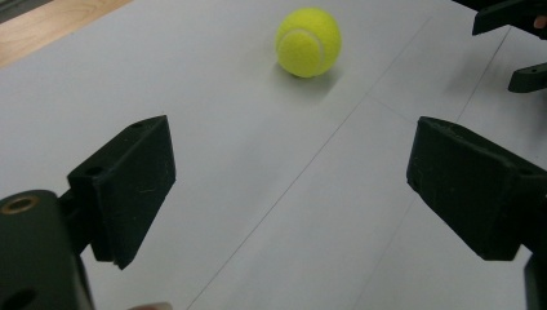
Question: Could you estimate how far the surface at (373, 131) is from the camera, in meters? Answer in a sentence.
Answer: In this image, the depth of the surface at (373, 131) is roughly 0.281 metres.

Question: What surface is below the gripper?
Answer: A smooth white surface with thin lines

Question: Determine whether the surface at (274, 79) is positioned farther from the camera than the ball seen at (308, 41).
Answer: Yes

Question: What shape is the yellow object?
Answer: It is round, like a sphere.

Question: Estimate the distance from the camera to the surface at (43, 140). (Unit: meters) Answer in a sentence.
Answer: The distance between the lens and the surface at (43, 140) is 0.244 metres.

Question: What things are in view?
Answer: A tennis ball and black gripper fingers are in view, with another dark object at the top right.

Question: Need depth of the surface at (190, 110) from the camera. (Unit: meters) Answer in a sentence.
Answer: From the lens, the surface at (190, 110) is about 0.273 metres away.

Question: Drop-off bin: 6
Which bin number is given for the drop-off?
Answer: The drop-off bin is number 6.

